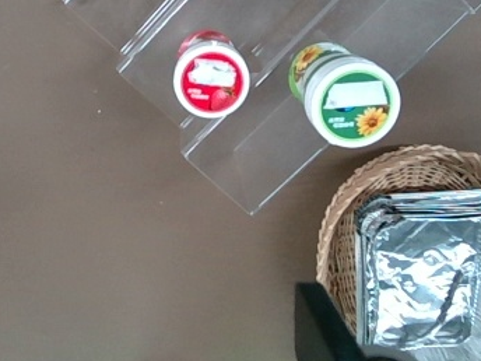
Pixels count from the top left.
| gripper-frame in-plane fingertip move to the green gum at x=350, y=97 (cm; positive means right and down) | +11.5, -3.4 |
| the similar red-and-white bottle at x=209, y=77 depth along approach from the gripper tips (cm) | 23.5 |
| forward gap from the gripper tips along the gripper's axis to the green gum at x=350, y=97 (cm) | 17.3 |
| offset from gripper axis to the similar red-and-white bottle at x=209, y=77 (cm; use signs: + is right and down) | +3.4, -4.1 |
